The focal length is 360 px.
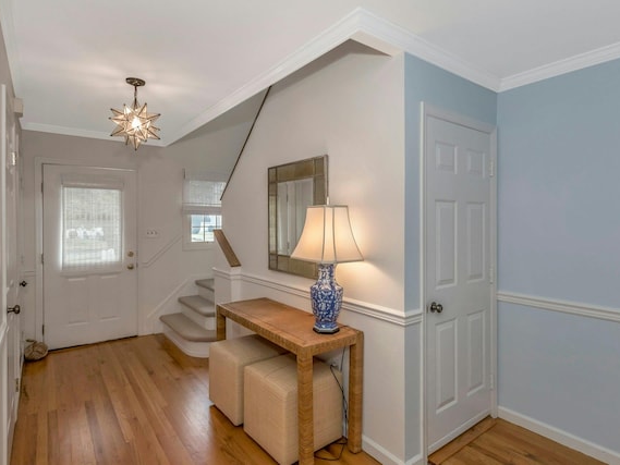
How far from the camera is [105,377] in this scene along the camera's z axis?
314cm

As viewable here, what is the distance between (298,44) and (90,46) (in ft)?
3.87

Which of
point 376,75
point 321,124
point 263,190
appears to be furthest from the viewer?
point 263,190

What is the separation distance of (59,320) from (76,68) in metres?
2.73

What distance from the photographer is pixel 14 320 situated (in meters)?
2.54

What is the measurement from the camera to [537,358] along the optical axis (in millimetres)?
2339

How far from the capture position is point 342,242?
2039 millimetres

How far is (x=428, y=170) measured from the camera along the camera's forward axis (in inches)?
80.3

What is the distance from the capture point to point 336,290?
205cm

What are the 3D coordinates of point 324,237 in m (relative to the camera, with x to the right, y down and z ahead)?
(0.08, 0.03, 2.01)

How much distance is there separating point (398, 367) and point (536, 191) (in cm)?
143

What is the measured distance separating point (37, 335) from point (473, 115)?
4.46 metres

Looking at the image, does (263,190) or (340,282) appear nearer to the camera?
(340,282)

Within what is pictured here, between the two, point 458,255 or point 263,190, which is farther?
point 263,190

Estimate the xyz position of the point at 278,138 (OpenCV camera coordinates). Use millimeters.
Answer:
(-250, -739, 2846)

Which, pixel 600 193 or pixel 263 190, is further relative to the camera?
pixel 263 190

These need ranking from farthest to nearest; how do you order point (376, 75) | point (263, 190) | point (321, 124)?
1. point (263, 190)
2. point (321, 124)
3. point (376, 75)

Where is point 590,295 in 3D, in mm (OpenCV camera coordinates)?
(1617, 365, 2113)

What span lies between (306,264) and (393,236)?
0.78 metres

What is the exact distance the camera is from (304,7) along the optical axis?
1636mm

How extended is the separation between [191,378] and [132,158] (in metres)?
2.60

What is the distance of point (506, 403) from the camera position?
248 centimetres

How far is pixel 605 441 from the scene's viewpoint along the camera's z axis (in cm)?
206
